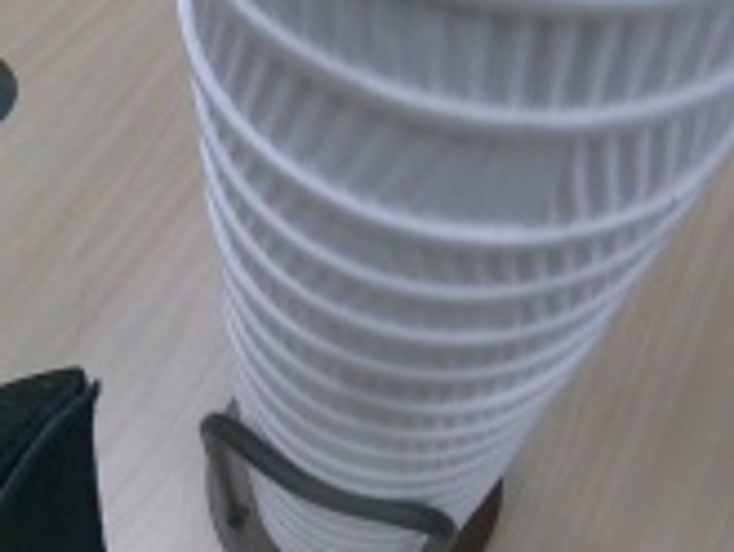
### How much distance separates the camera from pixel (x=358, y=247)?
Around 0.125 metres.

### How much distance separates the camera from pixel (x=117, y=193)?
Around 0.404 metres.

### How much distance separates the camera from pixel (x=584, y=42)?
Around 0.090 metres.

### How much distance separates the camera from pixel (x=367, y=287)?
Around 0.131 metres.

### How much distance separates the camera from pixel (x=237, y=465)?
Around 0.288 metres.

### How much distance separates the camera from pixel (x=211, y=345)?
Around 0.376 metres.

